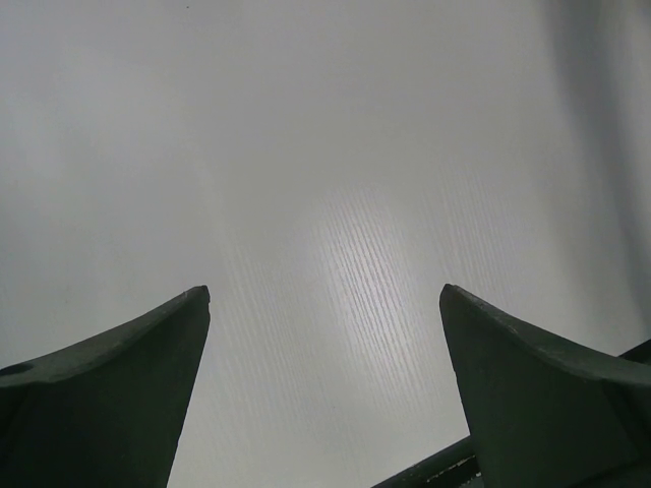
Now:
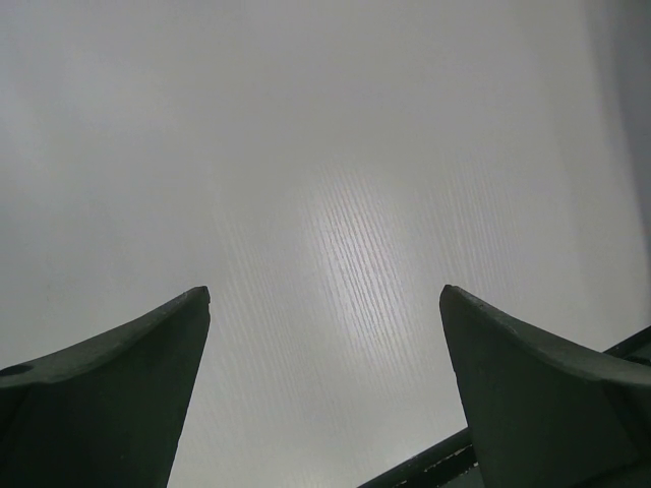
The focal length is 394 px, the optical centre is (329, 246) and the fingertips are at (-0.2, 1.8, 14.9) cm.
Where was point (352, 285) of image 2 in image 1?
[352, 293]
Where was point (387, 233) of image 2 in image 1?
[385, 243]
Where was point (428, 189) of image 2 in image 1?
[425, 201]
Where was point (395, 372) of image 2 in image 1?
[395, 378]
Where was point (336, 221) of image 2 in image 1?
[336, 231]
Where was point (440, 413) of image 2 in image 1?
[442, 420]
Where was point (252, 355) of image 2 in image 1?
[256, 359]
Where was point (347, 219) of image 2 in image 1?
[347, 229]
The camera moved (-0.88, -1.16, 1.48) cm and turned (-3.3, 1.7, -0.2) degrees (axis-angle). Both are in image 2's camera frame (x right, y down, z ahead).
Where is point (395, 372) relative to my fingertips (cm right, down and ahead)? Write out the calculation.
Same point in image 1: (395, 378)
Lens distortion: small
Corrected for the turn = (395, 378) rotated by (3.3, -1.7, 0.2) degrees = (382, 353)
Parallax in y = 353 − 372 = -19 px
Pixels from centre = 353 − 246 = 107 px
Depth = (focal length × move down − pixels from centre × move ahead) / parallax = (394 × (-1.16) − 107 × 1.48) / (-19) = (-457.04 − 158.36) / (-19) = -615.4 / (-19) = 32.4 cm
Right of the camera = (x − centre x) × depth / focal length = (395 − 329) × 32.4 / 394 = 5.4 cm
Down from the camera = (y − centre y) × depth / focal length = (372 − 246) × 32.4 / 394 = 10.4 cm
Offset = (right, down, depth) − fingertips = (5.4, 10.4, 32.4) − (-0.2, 1.8, 14.9) = (5.6, 8.6, 17.5) cm
Between the fingers? no
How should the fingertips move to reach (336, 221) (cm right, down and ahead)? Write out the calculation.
Same point in image 1: (336, 231)
Lens distortion: small
Corrected for the turn = (336, 231) rotated by (3.3, -1.7, 0.2) degrees = (324, 208)
Parallax in y = 208 − 221 = -13 px
Pixels from centre = 208 − 246 = -38 px
Depth = (focal length × move down − pixels from centre × move ahead) / parallax = (394 × (-1.16) − (-38) × 1.48) / (-13) = (-457.04 − (-56.24)) / (-13) = -400.8 / (-13) = 30.8 cm
Right of the camera = (x − centre x) × depth / focal length = (336 − 329) × 30.8 / 394 = 0.5 cm
Down from the camera = (y − centre y) × depth / focal length = (221 − 246) × 30.8 / 394 = -2.0 cm
Offset = (right, down, depth) − fingertips = (0.5, -2.0, 30.8) − (-0.2, 1.8, 14.9) = (0.7, -3.8, 15.9) cm
Between the fingers? no
